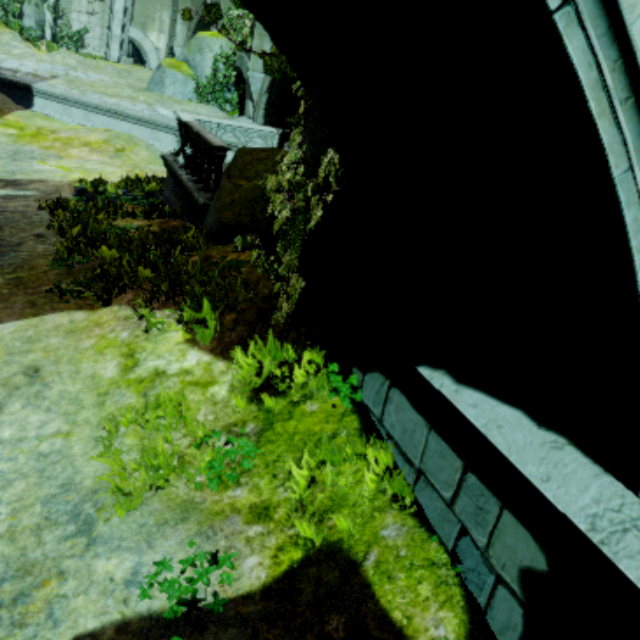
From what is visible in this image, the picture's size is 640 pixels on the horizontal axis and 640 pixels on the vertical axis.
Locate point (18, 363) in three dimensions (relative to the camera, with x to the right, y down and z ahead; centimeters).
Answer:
(-299, 37, 621)

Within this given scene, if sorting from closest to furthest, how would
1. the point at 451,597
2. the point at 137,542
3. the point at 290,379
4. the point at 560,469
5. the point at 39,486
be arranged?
the point at 560,469 → the point at 451,597 → the point at 137,542 → the point at 39,486 → the point at 290,379

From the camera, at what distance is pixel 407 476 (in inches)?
199

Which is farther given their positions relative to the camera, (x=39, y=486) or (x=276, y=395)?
(x=276, y=395)

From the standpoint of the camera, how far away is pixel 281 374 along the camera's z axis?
233 inches

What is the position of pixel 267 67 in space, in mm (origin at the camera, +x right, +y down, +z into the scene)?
(-494, -2392, 5087)

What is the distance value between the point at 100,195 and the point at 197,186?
10.8 feet

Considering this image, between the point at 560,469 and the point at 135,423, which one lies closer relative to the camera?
the point at 560,469

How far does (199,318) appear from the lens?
641 cm

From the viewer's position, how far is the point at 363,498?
4961mm

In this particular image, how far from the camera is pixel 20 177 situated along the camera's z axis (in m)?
12.9

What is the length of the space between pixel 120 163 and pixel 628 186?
15246mm

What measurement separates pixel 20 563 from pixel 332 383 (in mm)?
2822

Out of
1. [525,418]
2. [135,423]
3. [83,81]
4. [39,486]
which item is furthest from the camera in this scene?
[83,81]

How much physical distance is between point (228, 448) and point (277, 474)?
0.55 m

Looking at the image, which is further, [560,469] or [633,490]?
[560,469]

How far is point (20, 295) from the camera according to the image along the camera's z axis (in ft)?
24.3

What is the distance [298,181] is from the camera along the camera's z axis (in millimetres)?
6163

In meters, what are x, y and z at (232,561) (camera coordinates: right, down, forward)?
(-0.60, 1.70, 4.50)

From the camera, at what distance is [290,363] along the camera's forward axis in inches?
243

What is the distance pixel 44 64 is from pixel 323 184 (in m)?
25.0

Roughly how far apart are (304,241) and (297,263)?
1.10ft

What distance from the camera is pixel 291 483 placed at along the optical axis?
16.1 feet
